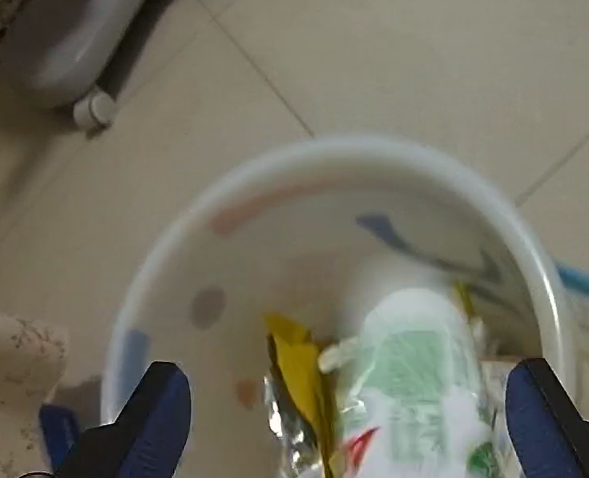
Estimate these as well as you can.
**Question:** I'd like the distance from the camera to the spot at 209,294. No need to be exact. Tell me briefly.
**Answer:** About 0.27 meters from the camera.

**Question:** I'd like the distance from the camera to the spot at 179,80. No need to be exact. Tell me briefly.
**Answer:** About 0.85 meters from the camera.

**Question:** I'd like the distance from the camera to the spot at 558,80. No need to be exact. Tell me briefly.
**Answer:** About 0.52 meters from the camera.

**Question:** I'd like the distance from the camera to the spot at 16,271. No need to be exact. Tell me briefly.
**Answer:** About 0.90 meters from the camera.

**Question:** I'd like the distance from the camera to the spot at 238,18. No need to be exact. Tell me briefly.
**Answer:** About 0.84 meters from the camera.

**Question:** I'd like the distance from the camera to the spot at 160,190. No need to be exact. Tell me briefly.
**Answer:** About 0.77 meters from the camera.

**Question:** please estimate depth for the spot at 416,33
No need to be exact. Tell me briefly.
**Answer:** Close to 0.64 meters.

